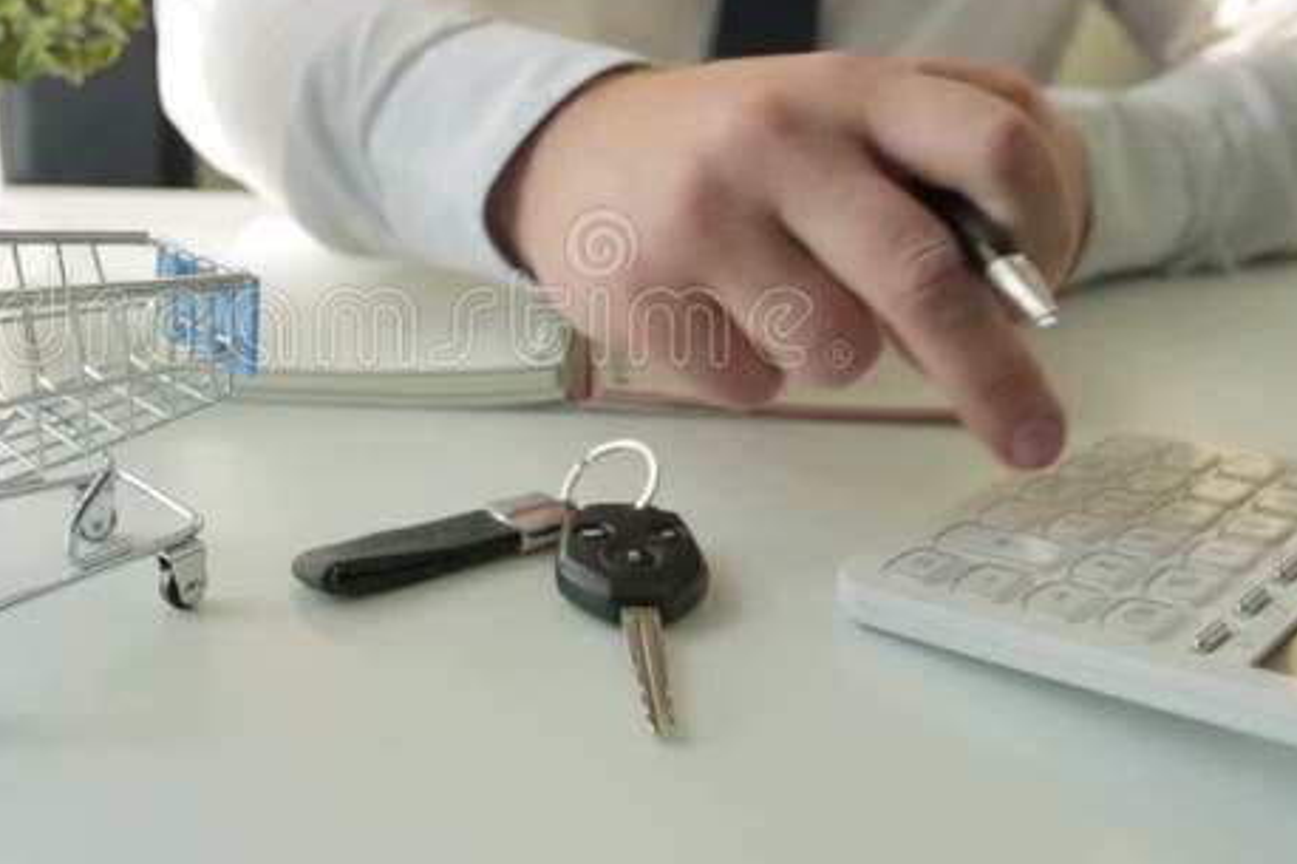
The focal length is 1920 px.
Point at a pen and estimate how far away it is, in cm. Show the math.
Position in the image: (992, 253)
Edge pixels: (927, 185), (1054, 321)
Apparent span = √((1054 - 927)² + (321 - 185)²) = 186 px
True span ≈ 4.3 cm
Depth = focal length · true span / apparent span = 1920 · 4.3 / 186 = 44.4 cm
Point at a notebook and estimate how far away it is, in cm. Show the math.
Position in the image: (474, 341)
Edge pixels: (219, 250), (950, 415)
Apparent span = √((950 - 219)² + (415 - 250)²) = 749 px
True span ≈ 22.2 cm
Depth = focal length · true span / apparent span = 1920 · 22.2 / 749 = 56.9 cm
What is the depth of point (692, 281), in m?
0.480
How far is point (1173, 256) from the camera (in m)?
0.670
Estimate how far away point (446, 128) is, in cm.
54.4
